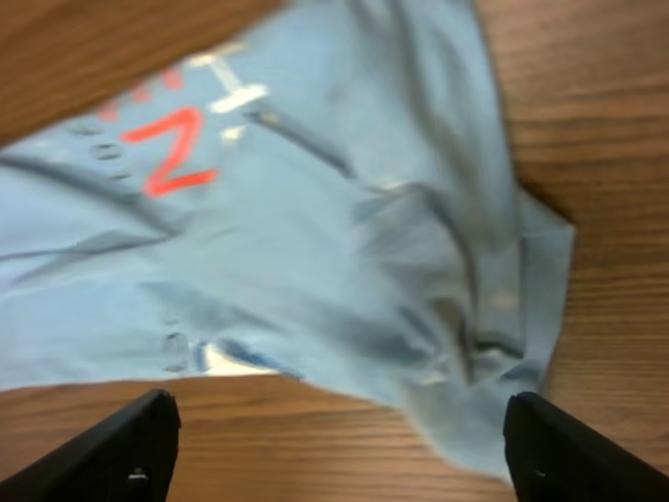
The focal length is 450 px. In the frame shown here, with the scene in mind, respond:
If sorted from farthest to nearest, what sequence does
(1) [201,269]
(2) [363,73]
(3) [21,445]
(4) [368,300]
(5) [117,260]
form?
(3) [21,445] > (5) [117,260] > (1) [201,269] > (4) [368,300] > (2) [363,73]

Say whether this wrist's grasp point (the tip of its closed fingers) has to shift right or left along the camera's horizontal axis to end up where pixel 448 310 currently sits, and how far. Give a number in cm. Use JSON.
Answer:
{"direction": "right", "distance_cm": 5.3}

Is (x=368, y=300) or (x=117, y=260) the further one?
(x=117, y=260)

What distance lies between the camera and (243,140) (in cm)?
23.5

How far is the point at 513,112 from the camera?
199mm

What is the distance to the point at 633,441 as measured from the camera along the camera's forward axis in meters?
0.225

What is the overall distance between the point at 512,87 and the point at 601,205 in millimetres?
66

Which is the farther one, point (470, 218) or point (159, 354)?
point (159, 354)

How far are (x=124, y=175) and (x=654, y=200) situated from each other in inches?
11.00

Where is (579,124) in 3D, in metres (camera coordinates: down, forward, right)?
(-0.054, 0.192, 0.105)

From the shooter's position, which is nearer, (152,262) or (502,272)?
(502,272)

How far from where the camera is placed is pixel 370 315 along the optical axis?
0.226 metres

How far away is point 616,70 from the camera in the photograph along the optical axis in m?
0.181

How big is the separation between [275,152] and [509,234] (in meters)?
0.119

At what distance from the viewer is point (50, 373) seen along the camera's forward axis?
36.5cm

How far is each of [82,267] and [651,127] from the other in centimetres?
33.0

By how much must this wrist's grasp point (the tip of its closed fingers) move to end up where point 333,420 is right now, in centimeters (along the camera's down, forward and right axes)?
(7.2, 19.0, -0.1)

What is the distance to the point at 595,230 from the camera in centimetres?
20.2

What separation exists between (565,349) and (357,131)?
0.486 feet

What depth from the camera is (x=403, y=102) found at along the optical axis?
195mm

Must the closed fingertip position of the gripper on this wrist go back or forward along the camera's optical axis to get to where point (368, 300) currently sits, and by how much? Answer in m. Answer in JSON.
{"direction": "forward", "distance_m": 0.128}

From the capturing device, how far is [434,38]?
7.61 inches

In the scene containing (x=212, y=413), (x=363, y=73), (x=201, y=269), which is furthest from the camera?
(x=212, y=413)

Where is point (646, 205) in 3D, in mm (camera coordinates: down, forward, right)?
(-20, 192, 135)

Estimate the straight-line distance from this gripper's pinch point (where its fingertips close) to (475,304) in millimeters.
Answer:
135

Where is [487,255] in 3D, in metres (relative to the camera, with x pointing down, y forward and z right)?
(0.002, 0.207, 0.070)

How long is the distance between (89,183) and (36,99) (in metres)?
0.062
